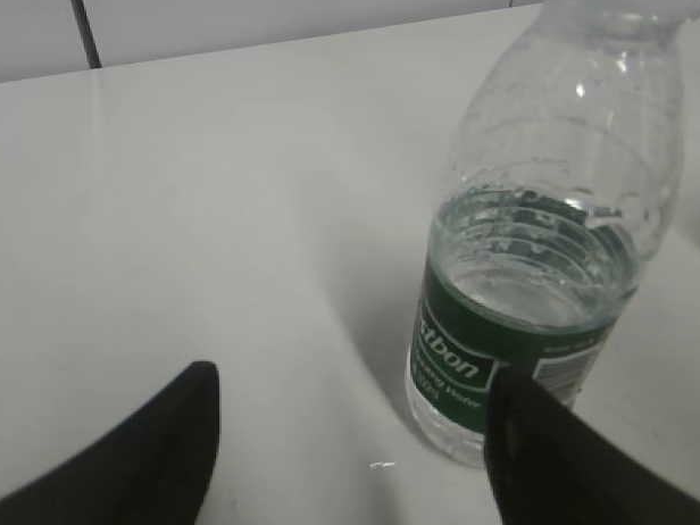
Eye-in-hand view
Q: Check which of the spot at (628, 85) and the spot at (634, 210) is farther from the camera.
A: The spot at (628, 85)
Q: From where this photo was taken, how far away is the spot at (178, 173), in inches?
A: ~12.5 in
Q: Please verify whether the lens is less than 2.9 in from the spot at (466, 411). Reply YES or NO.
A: NO
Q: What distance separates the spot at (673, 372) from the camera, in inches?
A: ~9.2 in
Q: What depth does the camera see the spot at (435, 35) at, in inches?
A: ~18.9 in
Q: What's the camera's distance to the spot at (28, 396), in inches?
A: ~8.3 in
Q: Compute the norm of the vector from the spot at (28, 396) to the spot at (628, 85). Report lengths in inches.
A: ~17.1 in
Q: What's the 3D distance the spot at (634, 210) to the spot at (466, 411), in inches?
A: ~7.4 in
